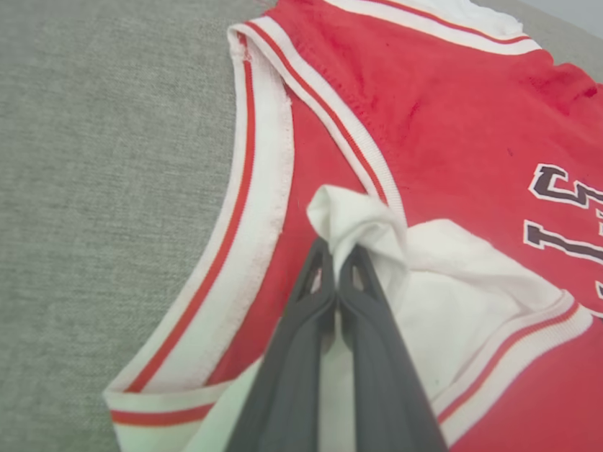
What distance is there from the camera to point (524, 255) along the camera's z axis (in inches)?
6.04

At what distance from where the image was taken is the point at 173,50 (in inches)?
6.61

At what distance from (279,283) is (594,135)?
0.721 feet

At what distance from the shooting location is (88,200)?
13.2 centimetres

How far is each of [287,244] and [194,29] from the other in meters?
0.12

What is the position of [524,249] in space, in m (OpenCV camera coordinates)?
(0.106, 0.011, 0.155)

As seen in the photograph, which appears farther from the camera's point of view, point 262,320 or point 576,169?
point 576,169

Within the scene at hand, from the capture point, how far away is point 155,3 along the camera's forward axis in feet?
0.59

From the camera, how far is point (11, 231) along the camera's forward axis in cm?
12.3

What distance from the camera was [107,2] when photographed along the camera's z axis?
174 millimetres

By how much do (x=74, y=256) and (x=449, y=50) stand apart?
205 mm

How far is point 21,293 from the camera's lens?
0.12 metres

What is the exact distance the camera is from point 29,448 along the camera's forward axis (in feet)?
0.34

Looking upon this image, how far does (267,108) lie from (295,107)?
0.041ft

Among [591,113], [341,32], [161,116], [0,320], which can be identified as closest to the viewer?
[0,320]

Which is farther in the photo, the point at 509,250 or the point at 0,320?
the point at 509,250

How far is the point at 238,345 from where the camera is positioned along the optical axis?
0.12m

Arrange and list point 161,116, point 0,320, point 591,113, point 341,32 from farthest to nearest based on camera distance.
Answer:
point 591,113
point 341,32
point 161,116
point 0,320

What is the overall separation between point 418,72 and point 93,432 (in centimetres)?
19.6

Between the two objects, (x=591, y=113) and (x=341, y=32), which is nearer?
(x=341, y=32)

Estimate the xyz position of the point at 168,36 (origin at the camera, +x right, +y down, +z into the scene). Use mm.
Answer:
(-61, -89, 171)

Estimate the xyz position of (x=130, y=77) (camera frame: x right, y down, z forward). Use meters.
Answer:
(-0.071, -0.063, 0.157)

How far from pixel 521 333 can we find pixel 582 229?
0.286ft
